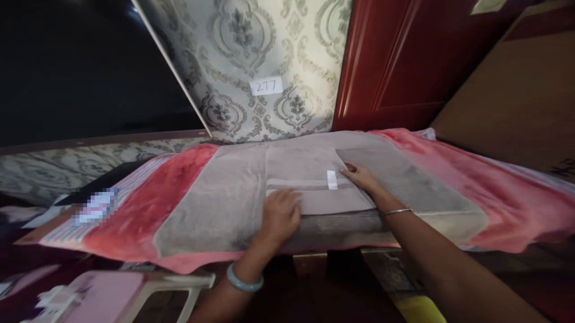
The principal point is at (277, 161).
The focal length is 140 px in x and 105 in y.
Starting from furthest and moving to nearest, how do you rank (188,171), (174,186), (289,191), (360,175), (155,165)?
(155,165) > (188,171) > (174,186) > (360,175) > (289,191)

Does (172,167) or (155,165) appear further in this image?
(155,165)

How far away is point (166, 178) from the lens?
56.8 centimetres

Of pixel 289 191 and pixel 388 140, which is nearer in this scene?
pixel 289 191

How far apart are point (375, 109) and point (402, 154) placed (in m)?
0.313

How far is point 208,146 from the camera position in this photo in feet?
2.333

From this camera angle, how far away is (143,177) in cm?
61.4

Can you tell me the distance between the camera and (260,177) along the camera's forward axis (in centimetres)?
51.3

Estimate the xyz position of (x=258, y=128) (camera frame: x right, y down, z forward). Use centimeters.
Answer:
(-9.7, -22.4, 73.9)

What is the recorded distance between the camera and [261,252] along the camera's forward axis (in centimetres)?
26.0

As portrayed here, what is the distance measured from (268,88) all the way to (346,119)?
409 mm

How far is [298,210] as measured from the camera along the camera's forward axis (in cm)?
30.1

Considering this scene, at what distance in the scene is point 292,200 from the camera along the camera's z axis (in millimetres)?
308

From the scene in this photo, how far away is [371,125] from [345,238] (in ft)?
2.250

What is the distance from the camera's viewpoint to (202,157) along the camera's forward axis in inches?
26.40

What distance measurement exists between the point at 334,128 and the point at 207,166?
656 millimetres

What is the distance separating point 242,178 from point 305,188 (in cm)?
23.1

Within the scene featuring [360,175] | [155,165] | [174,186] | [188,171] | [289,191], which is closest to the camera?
[289,191]

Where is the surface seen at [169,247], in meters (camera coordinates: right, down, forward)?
(-0.278, 0.292, 0.375)

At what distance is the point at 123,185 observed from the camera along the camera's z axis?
0.602m

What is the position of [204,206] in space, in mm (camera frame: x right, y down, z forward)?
(-215, 173, 430)

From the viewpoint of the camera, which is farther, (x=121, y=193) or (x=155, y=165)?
(x=155, y=165)

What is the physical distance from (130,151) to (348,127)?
1220 mm
